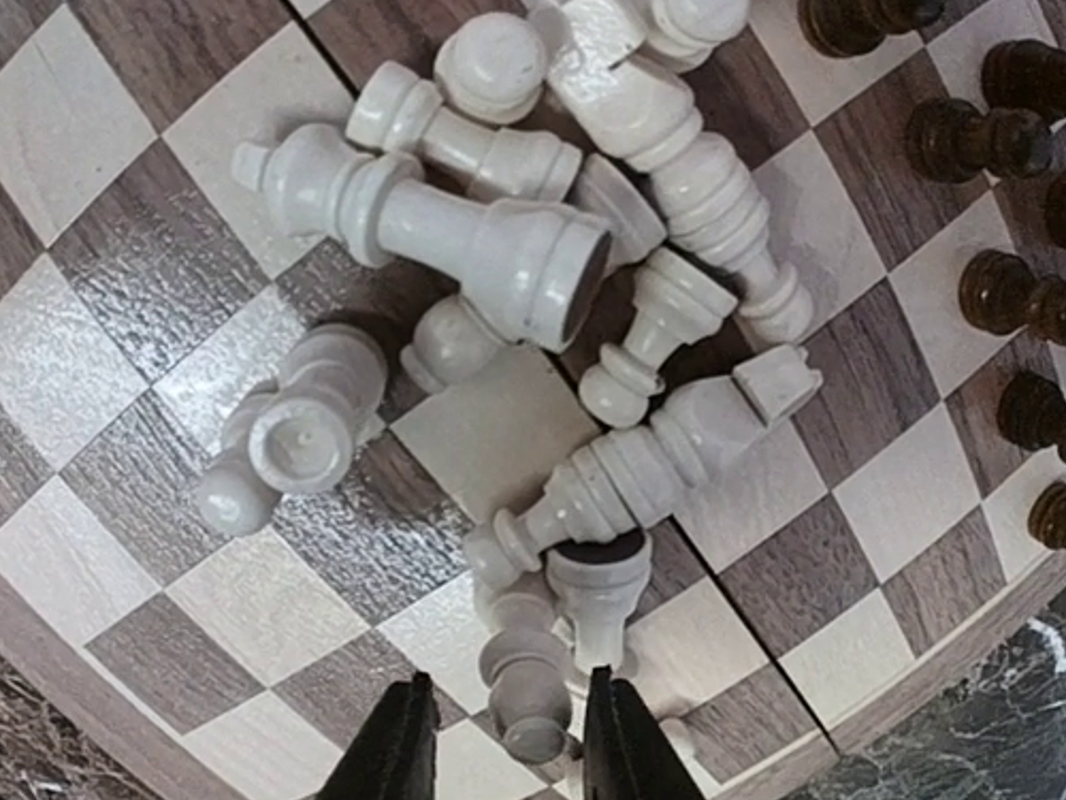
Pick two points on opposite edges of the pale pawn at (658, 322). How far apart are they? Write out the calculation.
Real size ≈ 2.7 cm
Endpoints: (587, 407), (701, 272)
Size in pixels = √((701 − 587)² + (407 − 272)²) = 177 px
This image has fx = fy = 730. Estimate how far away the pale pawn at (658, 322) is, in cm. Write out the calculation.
Distance = focal length × real size ÷ size in pixels = 730 × 2.7 ÷ 177 = 11.1 cm
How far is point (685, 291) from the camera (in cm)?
10.3
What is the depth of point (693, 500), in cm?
12.8
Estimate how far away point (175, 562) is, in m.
0.13
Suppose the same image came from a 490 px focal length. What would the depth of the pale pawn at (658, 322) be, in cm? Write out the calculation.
Distance = focal length × real size ÷ size in pixels = 490 × 2.7 ÷ 177 = 7.5 cm
